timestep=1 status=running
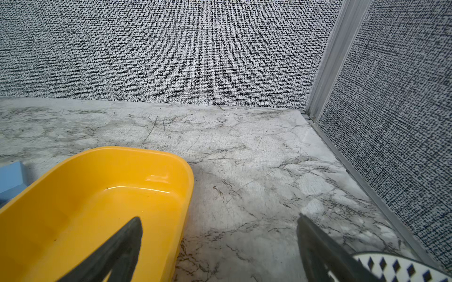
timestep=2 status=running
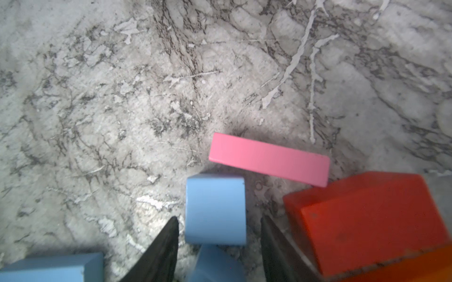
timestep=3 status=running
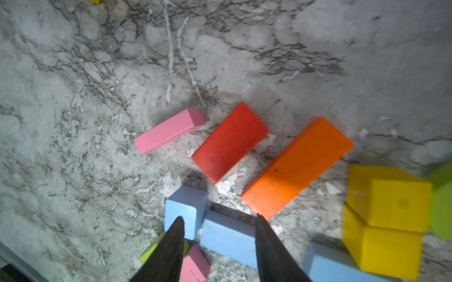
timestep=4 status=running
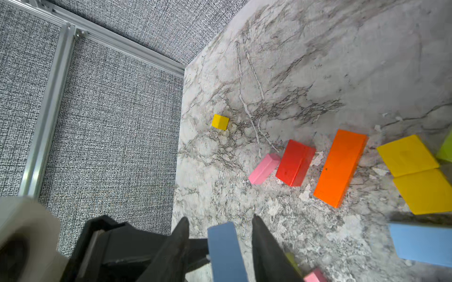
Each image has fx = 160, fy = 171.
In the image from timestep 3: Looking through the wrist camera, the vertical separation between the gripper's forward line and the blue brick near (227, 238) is 57 mm down.
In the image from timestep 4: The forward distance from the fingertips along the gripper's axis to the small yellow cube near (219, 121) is 314 mm.
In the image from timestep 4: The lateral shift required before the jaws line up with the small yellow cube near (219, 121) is 4 mm left.
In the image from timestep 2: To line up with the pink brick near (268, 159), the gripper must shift right.
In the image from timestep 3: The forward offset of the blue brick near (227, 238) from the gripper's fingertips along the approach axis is 29 mm.
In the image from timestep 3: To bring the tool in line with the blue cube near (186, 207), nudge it left.
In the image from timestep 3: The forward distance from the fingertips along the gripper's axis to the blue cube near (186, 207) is 36 mm.
